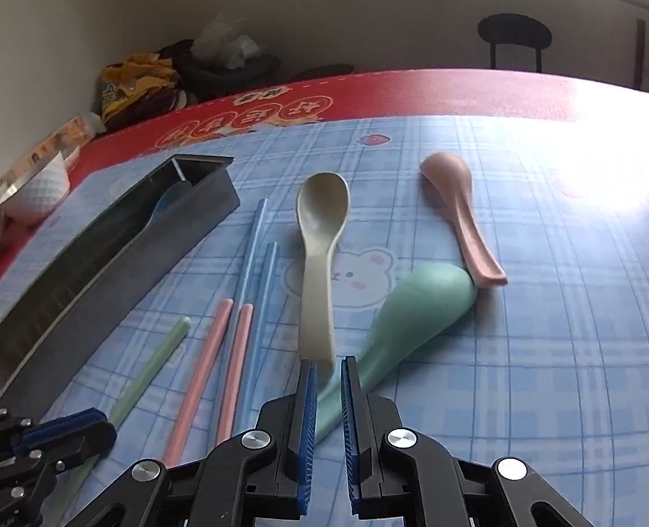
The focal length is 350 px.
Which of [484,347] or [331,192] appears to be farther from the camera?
[331,192]

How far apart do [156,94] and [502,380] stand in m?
1.00

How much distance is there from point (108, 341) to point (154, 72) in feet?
3.30

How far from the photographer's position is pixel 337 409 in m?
0.14

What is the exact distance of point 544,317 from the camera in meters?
0.15

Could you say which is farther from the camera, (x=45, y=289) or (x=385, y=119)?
(x=385, y=119)

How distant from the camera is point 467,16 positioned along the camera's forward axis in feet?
2.91

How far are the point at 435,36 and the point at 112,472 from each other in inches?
51.69

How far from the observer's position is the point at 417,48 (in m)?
1.02

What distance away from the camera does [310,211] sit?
231 mm

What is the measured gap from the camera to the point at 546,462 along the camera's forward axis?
0.10m

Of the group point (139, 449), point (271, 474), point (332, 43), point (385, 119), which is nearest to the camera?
point (271, 474)

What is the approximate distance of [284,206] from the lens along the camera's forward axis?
0.877 feet

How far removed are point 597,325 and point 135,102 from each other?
102.4 centimetres

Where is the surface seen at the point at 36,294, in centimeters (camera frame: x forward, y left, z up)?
(22.0, 24.0, -2.1)

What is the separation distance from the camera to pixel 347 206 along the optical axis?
0.23 meters

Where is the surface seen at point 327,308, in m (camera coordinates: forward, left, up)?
(0.166, -0.002, -0.021)

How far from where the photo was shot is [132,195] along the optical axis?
0.28 metres

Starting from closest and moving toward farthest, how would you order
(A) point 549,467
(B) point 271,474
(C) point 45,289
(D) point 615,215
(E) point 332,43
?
(B) point 271,474, (A) point 549,467, (D) point 615,215, (C) point 45,289, (E) point 332,43

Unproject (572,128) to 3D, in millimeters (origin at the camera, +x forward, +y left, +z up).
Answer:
(280, -257, 147)

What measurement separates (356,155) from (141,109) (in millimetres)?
765

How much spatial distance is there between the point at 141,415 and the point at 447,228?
0.696ft

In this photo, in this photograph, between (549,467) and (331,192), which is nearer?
(549,467)
